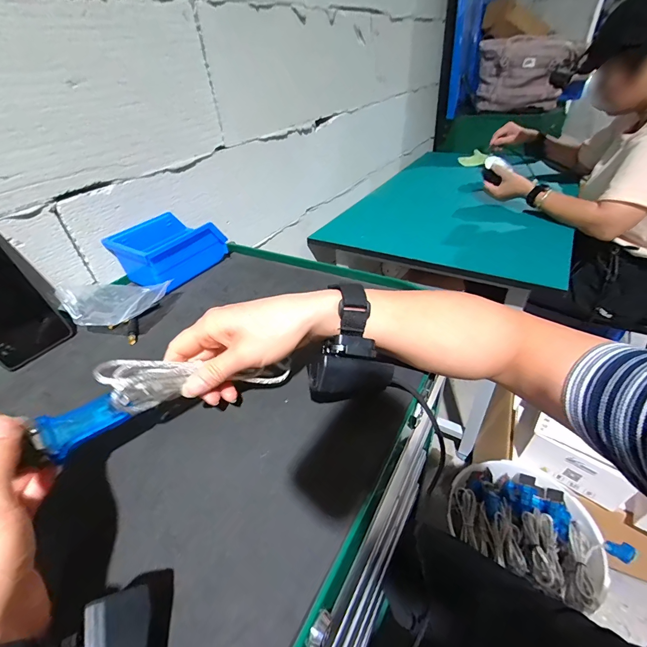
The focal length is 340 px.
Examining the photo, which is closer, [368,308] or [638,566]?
[368,308]

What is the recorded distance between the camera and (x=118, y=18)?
0.43 meters

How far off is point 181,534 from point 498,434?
3.199 ft

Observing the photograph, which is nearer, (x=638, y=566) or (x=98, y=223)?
(x=98, y=223)

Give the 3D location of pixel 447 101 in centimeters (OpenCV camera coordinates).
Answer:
(54.7, -98.1, 149.3)

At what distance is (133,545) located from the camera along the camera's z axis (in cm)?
23.4

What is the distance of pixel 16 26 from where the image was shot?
0.35 meters

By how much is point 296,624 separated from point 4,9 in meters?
0.60

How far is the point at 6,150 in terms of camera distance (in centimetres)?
37.3

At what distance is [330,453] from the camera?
0.898 ft

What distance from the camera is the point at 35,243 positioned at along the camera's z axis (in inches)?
16.65

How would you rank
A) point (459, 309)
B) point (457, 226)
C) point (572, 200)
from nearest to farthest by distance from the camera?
1. point (459, 309)
2. point (572, 200)
3. point (457, 226)

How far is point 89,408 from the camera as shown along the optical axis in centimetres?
25.8

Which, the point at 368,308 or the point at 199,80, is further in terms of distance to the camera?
the point at 199,80

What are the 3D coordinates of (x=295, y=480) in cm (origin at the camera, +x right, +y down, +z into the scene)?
(-2.1, 11.9, 25.7)

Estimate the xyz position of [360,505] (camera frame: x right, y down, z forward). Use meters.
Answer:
(0.027, 0.129, 0.240)

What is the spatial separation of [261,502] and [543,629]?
1.494ft

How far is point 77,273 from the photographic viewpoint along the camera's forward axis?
471 mm

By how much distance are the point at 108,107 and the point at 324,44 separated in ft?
1.89

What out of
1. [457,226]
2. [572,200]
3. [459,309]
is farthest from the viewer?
[457,226]

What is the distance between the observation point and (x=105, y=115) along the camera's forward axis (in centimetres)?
45.8

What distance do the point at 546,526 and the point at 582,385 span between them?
2.172ft

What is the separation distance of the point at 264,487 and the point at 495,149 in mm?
1390
